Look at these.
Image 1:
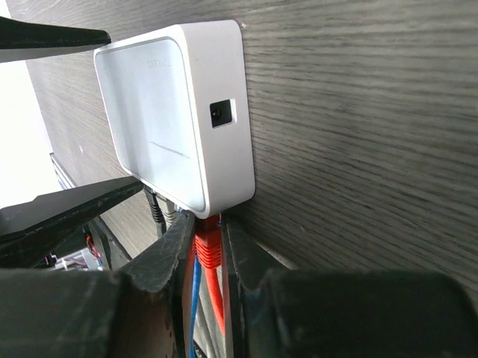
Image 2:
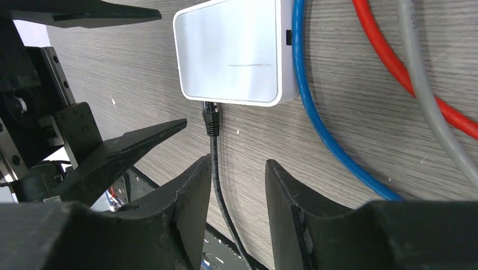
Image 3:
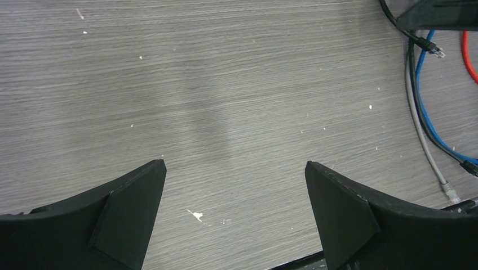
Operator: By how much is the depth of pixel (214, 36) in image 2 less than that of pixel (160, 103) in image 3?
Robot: 9.8 centimetres
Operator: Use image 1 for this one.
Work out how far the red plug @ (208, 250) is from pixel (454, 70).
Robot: around 11.0 centimetres
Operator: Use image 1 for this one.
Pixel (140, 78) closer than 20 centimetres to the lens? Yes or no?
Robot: yes
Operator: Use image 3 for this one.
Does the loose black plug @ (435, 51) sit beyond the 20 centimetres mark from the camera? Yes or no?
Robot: yes
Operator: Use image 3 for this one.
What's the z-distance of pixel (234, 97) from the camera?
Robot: around 28.8 centimetres
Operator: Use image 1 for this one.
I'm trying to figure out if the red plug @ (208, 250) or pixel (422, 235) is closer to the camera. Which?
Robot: pixel (422, 235)
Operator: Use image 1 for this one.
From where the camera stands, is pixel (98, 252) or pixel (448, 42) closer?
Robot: pixel (448, 42)
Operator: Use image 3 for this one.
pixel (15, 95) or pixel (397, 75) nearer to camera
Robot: pixel (15, 95)
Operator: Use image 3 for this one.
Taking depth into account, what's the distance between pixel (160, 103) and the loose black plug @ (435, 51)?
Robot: around 38.7 centimetres
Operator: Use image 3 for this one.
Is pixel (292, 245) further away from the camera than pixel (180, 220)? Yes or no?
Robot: yes
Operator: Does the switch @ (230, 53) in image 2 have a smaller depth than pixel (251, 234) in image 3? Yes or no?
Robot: yes
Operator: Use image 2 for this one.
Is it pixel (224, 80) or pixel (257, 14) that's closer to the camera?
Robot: pixel (257, 14)
